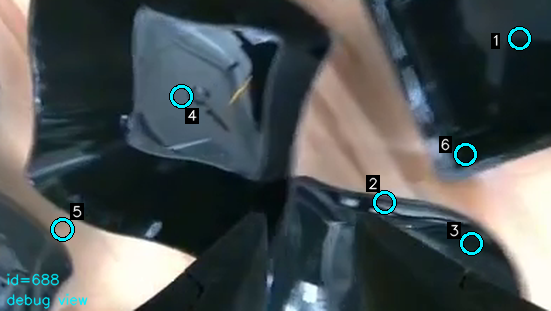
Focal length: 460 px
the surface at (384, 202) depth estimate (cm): 13.7
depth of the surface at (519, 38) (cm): 12.4
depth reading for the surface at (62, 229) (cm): 20.2
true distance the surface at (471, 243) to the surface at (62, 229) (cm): 16.6
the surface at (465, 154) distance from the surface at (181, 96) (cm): 8.9
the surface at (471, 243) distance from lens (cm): 13.1
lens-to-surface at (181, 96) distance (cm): 14.8
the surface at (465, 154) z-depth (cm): 13.5
